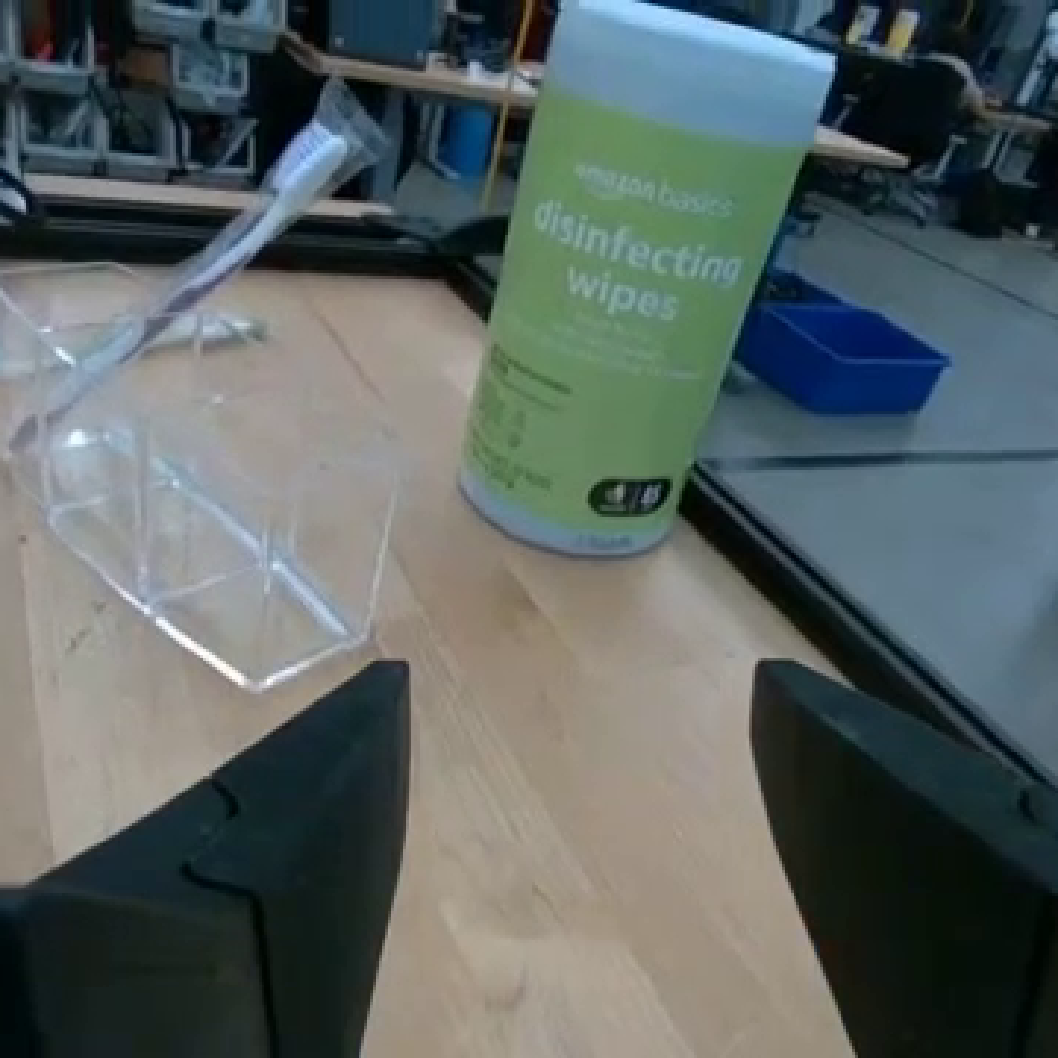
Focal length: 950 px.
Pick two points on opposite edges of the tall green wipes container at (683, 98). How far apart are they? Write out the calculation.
Real size ≈ 9.7 cm
Opposite edges: (508, 253), (744, 312)
Size in the image = sqrt((744 - 508)^2 + (312 - 253)^2) = 243 px
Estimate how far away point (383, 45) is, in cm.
213.5
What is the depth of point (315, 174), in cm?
34.1
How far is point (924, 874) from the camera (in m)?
0.071
